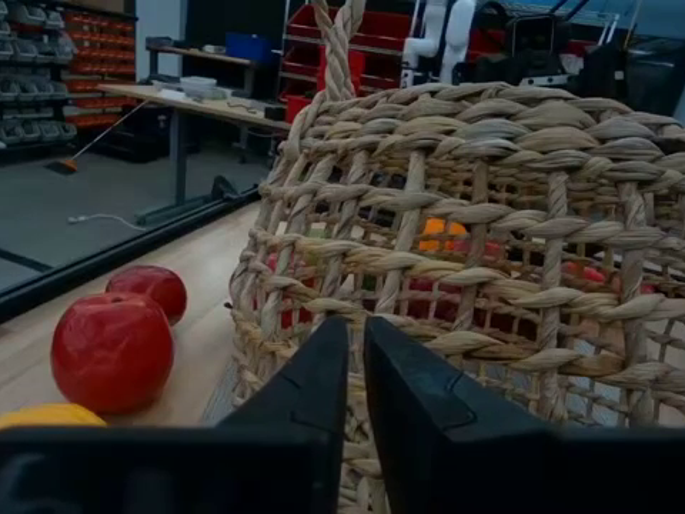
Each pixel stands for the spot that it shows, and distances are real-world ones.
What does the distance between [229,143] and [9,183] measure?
221.4 centimetres

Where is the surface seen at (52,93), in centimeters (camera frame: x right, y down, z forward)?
(-209.1, -117.6, 320.4)

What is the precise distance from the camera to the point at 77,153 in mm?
3529

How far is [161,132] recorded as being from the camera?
3841mm

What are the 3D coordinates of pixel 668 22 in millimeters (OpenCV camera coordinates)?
(2970, -2142, 4333)

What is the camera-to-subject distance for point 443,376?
0.075 metres

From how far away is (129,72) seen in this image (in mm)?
3829

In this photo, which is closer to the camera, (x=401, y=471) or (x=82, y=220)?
(x=401, y=471)

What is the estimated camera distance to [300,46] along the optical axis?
13.260ft

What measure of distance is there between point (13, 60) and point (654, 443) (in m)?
3.900

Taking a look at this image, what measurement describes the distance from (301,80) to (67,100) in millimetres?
1888

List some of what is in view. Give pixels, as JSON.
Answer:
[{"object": "basket", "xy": [504, 257]}]

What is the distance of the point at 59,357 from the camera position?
0.906 ft

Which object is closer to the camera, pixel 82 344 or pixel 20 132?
pixel 82 344

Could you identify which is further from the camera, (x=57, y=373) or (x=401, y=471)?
(x=57, y=373)

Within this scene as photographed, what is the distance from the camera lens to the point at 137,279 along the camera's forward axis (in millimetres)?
362

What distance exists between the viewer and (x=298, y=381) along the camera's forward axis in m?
0.071

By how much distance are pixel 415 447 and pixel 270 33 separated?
466.6 centimetres
